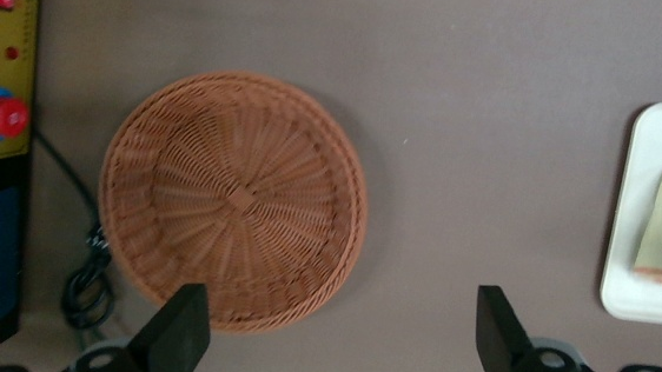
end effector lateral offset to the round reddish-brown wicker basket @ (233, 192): Left: 15.6 centimeters.
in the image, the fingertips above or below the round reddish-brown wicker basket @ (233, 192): Below.
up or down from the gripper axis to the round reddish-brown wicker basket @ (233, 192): Down.
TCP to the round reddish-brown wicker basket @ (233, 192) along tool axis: 36.2 centimeters.
